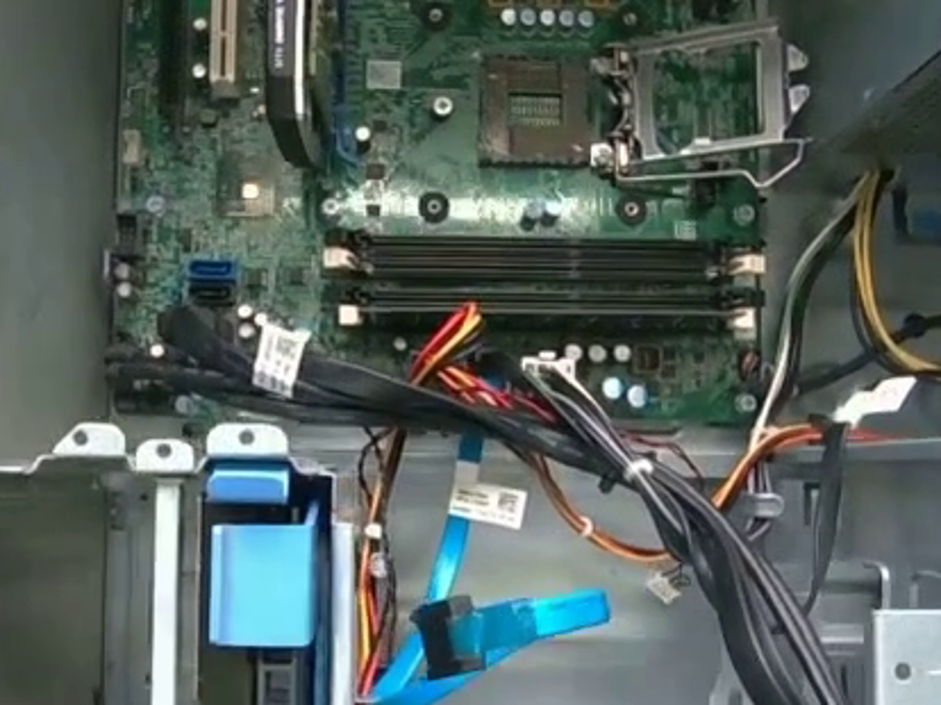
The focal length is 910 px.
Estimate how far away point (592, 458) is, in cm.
28.3
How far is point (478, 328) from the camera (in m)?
0.277
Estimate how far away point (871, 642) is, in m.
0.193
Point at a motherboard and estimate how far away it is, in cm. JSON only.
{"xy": [430, 92], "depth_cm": 34.2}
